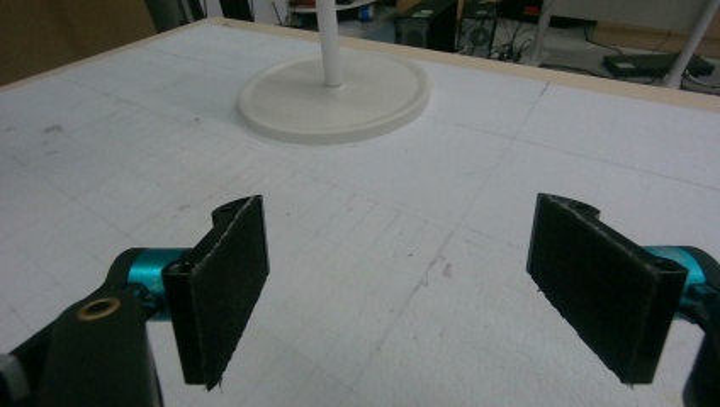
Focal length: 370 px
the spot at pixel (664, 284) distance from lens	6 cm.
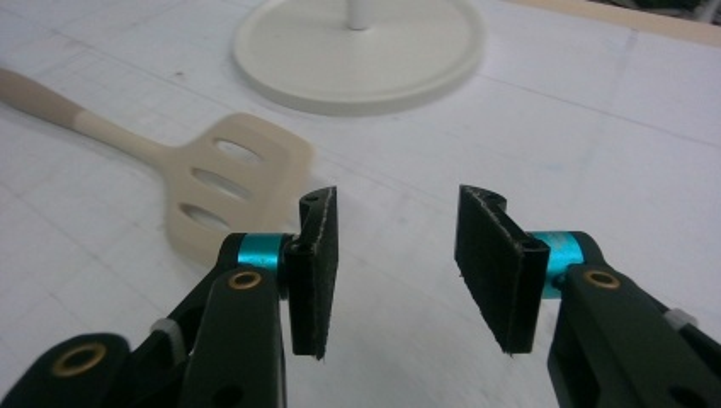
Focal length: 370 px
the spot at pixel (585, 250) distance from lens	8 cm.
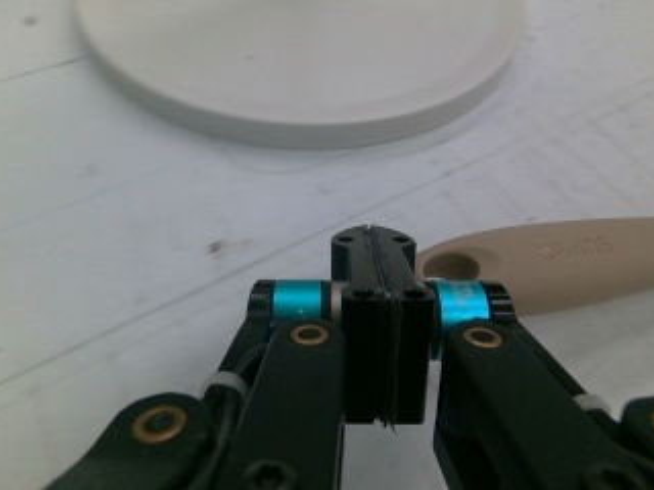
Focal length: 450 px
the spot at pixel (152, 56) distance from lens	18 cm.
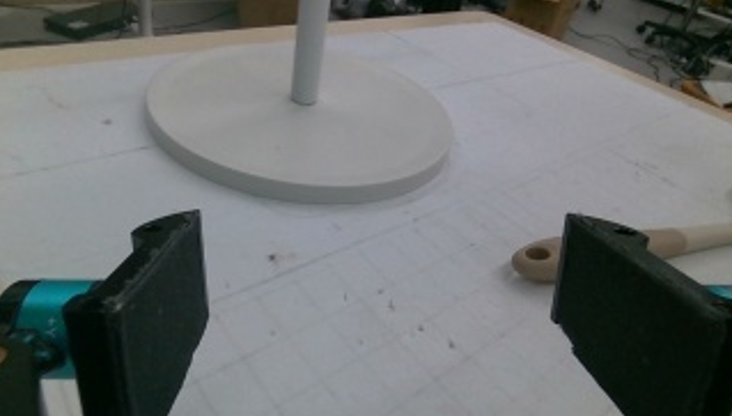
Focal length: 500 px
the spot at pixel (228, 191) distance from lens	27 cm.
